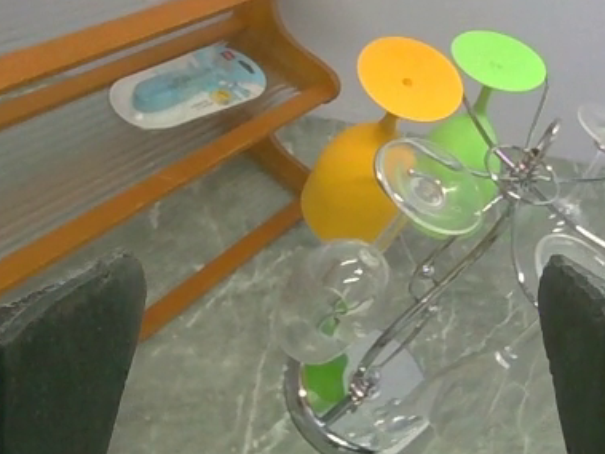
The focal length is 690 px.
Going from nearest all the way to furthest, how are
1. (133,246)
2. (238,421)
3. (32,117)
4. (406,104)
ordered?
(406,104) → (32,117) → (238,421) → (133,246)

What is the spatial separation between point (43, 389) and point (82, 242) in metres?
0.428

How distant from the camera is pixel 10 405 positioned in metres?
0.098

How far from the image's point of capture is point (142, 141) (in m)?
0.626

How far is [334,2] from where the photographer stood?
82.1cm

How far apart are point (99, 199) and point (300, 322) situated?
7.77 inches

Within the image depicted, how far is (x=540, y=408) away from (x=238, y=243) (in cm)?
37.4

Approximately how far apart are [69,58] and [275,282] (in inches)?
14.50

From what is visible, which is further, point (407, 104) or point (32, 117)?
point (32, 117)

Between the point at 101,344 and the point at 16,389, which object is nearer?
the point at 16,389

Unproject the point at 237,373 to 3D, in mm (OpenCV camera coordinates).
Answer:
(-59, 136, 666)

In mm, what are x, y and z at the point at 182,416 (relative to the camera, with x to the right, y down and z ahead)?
(-102, 164, 624)

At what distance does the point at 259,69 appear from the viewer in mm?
710

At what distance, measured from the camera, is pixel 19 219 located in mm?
545

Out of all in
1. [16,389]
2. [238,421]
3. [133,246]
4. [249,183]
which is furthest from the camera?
[249,183]

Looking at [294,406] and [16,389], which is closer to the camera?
[16,389]

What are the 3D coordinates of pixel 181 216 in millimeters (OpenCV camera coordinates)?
(-128, -12, 760)

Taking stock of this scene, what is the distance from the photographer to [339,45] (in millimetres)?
869

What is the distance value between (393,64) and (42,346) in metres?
0.388

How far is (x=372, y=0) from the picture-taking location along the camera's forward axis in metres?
0.824

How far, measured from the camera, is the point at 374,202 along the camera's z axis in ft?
1.691

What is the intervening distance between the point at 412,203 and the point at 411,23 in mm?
537

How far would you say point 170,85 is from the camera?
2.099 ft
